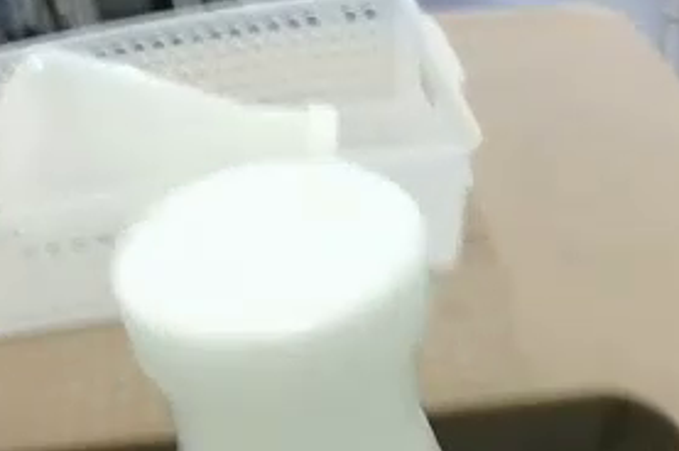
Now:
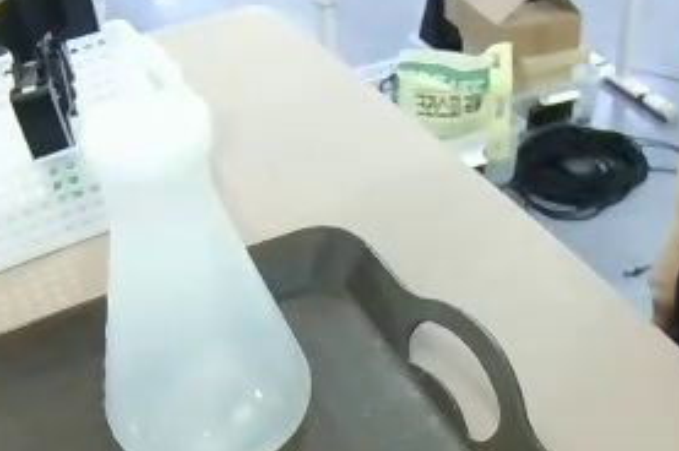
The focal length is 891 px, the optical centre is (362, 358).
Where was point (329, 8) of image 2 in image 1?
[674, 23]
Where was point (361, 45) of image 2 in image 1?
out of view
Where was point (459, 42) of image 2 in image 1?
out of view
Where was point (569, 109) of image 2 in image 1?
out of view
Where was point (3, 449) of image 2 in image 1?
out of view
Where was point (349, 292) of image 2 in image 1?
out of view
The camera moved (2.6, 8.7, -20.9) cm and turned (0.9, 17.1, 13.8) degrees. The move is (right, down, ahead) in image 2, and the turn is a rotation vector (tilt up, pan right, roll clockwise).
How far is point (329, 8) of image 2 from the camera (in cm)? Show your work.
Same point in image 1: (674, 23)
Lens distortion: too large to triangulate
Depth by eye ≈ 202.3 cm
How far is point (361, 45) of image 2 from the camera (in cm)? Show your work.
Same point in image 1: out of view, so can't triangulate
Depth by eye ≈ 290.6 cm
